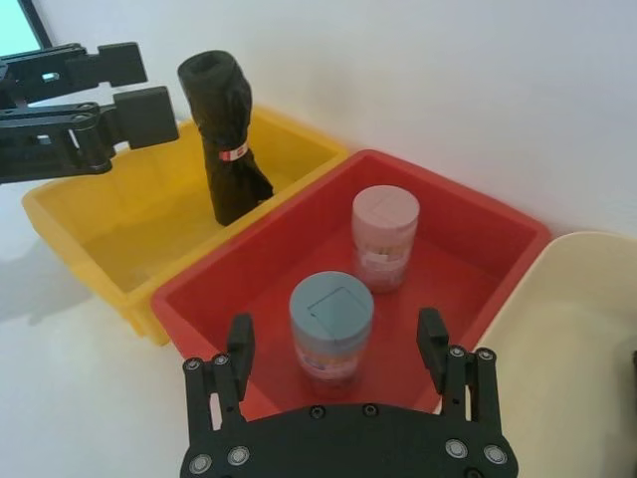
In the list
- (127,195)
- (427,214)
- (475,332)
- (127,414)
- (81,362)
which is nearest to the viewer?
(475,332)

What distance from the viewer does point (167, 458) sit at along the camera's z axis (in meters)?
0.253

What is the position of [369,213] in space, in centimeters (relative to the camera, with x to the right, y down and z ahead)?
(3.6, -1.9, 28.6)

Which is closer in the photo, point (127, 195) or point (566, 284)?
point (566, 284)

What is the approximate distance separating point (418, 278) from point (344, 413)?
249 mm

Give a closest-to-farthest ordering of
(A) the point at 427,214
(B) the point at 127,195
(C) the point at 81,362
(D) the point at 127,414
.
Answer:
(D) the point at 127,414
(C) the point at 81,362
(A) the point at 427,214
(B) the point at 127,195

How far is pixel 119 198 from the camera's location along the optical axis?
38.1 cm

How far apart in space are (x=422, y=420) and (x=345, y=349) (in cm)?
12.0

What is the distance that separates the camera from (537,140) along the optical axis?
0.937 feet

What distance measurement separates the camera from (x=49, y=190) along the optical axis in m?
0.333

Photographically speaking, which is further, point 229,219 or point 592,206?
point 229,219

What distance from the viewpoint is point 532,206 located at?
0.314 metres

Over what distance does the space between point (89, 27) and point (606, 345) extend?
759mm

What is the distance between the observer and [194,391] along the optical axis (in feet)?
0.447

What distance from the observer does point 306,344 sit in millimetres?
224

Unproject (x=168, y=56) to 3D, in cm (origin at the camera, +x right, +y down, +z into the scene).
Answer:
(-19.7, -23.7, 50.4)

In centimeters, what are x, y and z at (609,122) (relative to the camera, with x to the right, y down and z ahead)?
(18.8, -7.5, 25.2)

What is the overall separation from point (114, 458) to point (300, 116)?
1.112ft

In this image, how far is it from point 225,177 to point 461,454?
297 mm

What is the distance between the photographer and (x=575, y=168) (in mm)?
280

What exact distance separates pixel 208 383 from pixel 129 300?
0.457 feet

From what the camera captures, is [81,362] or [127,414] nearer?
[127,414]

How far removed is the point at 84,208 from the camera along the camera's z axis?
1.181 feet
